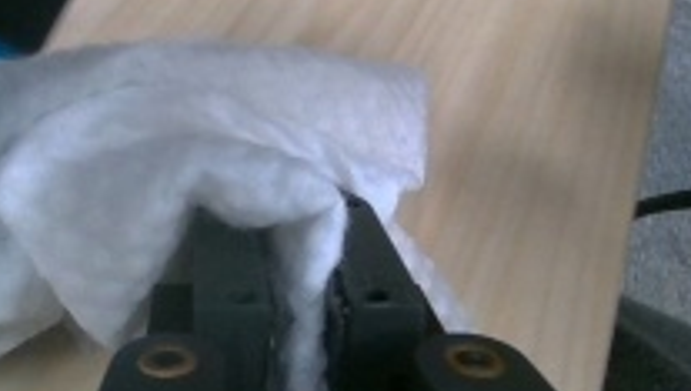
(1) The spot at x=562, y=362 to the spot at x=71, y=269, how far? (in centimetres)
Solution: roughly 8.7 cm
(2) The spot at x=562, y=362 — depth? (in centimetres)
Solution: Looks like 12.8 cm.
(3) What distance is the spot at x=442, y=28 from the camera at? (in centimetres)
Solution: Roughly 16.5 cm from the viewpoint.
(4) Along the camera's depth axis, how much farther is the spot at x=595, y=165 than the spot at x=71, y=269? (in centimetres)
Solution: 8.5 cm farther.
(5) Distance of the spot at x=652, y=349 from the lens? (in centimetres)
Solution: The depth is 21.8 cm.
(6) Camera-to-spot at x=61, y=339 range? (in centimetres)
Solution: 9.8 cm.
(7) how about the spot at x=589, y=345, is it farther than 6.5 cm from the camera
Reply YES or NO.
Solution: YES.
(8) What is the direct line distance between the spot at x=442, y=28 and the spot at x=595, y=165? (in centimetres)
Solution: 4.3 cm or so.
